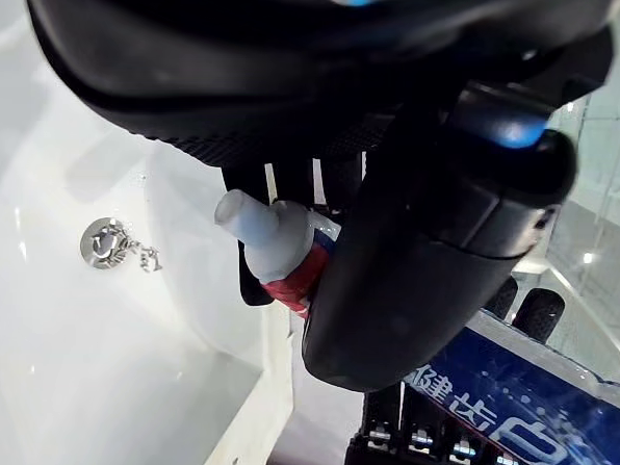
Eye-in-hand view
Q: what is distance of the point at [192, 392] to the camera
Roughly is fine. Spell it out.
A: Forty-one centimetres
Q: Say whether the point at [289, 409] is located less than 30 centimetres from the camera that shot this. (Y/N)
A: N
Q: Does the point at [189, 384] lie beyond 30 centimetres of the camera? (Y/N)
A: Y
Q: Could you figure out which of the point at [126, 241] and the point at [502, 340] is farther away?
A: The point at [126, 241]
